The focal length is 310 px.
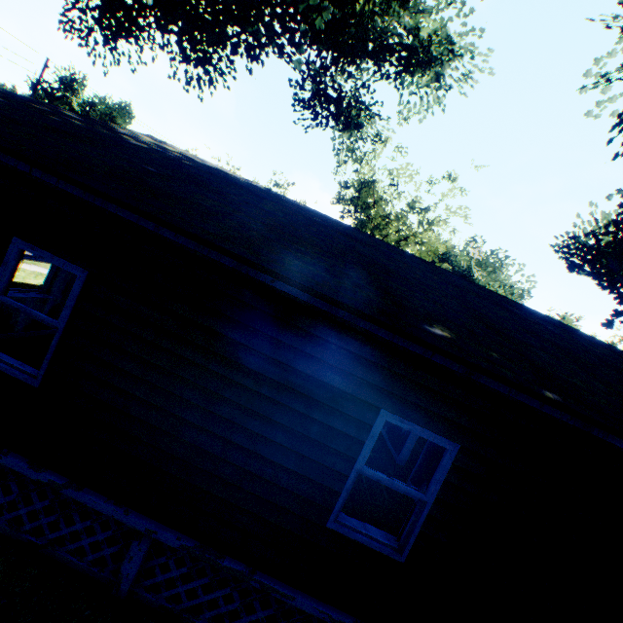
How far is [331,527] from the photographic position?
380 cm

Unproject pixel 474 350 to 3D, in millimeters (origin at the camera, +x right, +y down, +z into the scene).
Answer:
(1419, 343, 2711)

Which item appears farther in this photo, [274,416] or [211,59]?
[211,59]

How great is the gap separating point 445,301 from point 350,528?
3.17m

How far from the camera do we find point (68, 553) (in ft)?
13.3

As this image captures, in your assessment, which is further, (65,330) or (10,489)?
(10,489)

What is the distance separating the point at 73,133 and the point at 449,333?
5.39 m

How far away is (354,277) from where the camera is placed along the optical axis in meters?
3.36

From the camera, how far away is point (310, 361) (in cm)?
379

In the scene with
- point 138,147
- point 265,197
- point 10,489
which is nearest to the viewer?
point 10,489

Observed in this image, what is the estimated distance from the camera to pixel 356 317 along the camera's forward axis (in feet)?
8.34

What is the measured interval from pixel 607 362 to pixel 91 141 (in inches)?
349

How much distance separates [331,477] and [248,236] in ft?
9.84

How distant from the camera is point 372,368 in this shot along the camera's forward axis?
3770 mm

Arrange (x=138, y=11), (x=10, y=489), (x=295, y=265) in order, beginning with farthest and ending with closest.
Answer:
(x=138, y=11)
(x=10, y=489)
(x=295, y=265)

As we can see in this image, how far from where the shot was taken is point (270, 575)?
3854mm

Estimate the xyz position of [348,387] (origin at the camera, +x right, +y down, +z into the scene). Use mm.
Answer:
(443, 928, 3783)

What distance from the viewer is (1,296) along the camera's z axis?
389 centimetres

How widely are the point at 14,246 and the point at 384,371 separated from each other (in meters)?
4.82

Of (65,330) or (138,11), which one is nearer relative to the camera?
(65,330)

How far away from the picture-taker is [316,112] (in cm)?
2444

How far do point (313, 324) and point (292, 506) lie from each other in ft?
7.40

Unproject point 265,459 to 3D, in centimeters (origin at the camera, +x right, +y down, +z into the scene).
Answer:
(-57, 183, 383)
